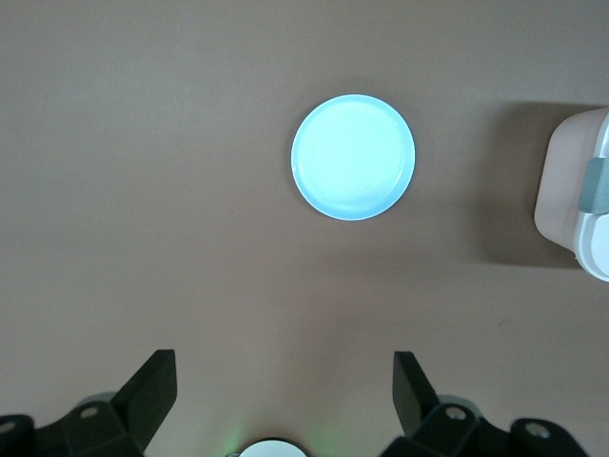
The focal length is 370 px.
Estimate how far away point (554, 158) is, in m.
0.53
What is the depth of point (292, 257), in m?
0.60
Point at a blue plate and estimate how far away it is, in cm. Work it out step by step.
Pixel: (354, 143)
Endpoints: (308, 202), (397, 113)
Apparent size = √((397 − 308)² + (202 − 113)²) = 126 px
Actual size ≈ 18.5 cm
Depth = focal length × actual size / apparent size = 370 × 18.5 / 126 = 54.3 cm
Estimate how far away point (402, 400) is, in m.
0.14
